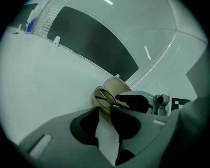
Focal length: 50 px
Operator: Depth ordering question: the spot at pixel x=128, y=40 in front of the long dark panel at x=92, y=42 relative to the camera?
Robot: no
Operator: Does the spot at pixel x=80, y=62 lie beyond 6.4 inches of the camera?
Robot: yes
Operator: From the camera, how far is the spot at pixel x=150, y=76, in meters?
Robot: 0.523
